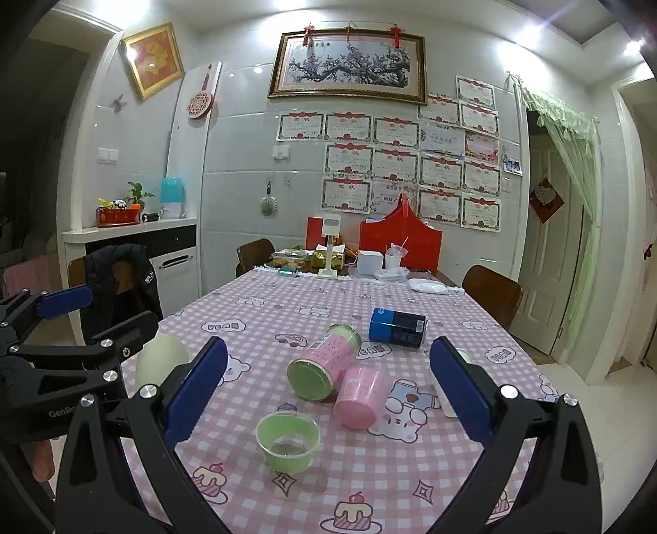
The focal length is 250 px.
From the lens, the pink cup at (x=361, y=396) is about 26.1 cm away.
From the lens, the spot at (x=381, y=433) is about 26.1 cm away.
From the lens, the spot at (x=368, y=153) is about 131.6 cm away.
From the lens, the pink checked tablecloth at (x=369, y=472) is about 20.2 cm away.
From the lens, the dark blue can at (x=396, y=327) is about 46.4 cm away.
From the lens, the small green cup at (x=288, y=440) is about 24.1 cm away.
Along the camera's viewing axis, the pink-and-green can at (x=323, y=363) is 31.0 cm out.
